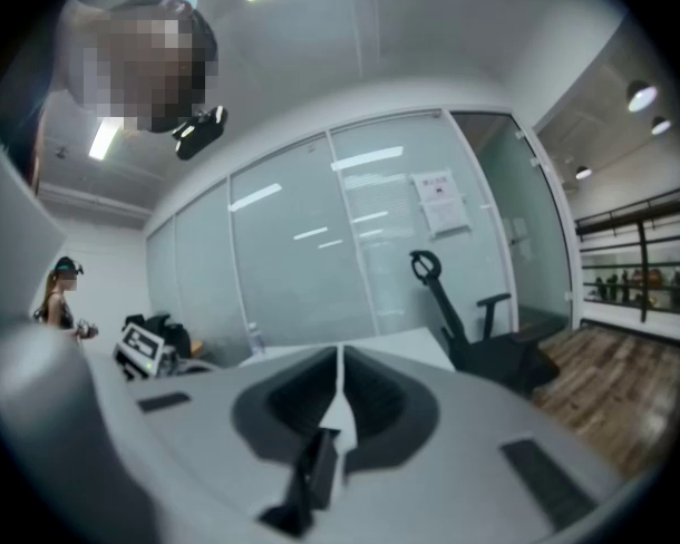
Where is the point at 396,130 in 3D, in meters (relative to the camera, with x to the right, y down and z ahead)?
(0.472, -1.176, 1.109)

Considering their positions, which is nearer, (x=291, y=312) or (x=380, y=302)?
(x=380, y=302)

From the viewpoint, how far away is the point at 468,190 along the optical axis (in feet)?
3.31

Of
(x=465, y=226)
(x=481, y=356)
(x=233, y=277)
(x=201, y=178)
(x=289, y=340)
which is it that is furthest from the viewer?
(x=201, y=178)

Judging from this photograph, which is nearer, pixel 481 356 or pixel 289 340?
pixel 481 356

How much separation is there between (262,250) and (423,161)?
1482mm

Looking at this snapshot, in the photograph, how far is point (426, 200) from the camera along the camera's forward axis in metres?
1.07

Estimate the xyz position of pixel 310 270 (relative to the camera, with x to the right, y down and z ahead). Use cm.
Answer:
(-22.0, -1.2, 124.1)

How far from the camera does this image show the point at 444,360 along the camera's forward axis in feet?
1.58

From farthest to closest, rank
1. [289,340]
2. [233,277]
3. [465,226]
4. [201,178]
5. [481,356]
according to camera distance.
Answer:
[201,178] > [233,277] > [289,340] > [465,226] > [481,356]

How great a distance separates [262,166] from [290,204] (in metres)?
0.56

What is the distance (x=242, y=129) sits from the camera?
4.648 feet

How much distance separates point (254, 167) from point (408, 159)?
1398 millimetres

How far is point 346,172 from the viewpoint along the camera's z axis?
119.1cm

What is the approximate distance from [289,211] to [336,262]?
1.892 ft

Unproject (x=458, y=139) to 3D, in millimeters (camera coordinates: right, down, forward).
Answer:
(1001, -1104, 1002)

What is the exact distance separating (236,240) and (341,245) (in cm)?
98.7

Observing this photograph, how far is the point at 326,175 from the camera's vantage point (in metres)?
1.22

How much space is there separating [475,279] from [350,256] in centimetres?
92.5

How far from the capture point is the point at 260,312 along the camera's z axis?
52.44 inches

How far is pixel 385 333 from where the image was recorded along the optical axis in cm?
114.0

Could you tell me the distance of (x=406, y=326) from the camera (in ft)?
3.65

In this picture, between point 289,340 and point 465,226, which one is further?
point 289,340
